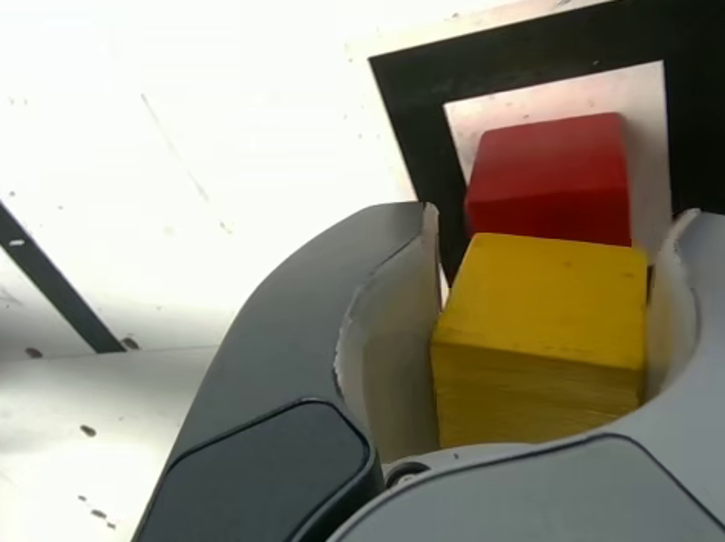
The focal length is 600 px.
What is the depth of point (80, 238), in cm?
24.4
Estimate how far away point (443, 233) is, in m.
0.21
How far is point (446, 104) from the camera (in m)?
0.18
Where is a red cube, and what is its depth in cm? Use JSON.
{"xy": [549, 179], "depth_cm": 15.1}
